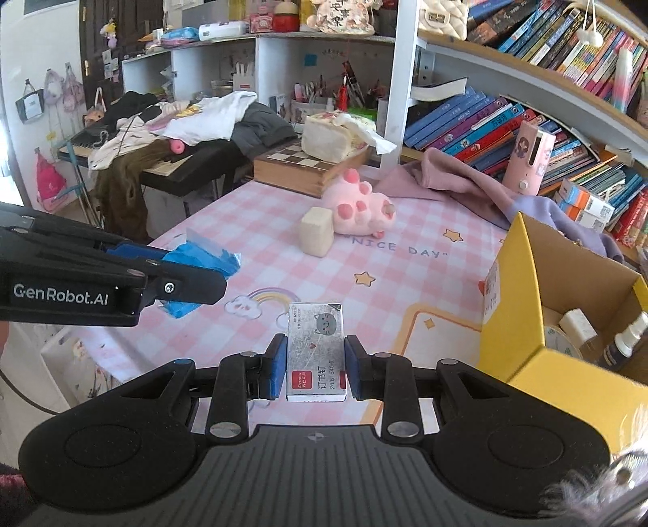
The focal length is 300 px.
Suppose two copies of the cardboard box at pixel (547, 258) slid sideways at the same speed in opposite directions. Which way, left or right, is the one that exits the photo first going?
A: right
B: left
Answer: A: right
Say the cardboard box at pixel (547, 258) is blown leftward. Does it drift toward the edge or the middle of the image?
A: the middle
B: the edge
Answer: A: the middle
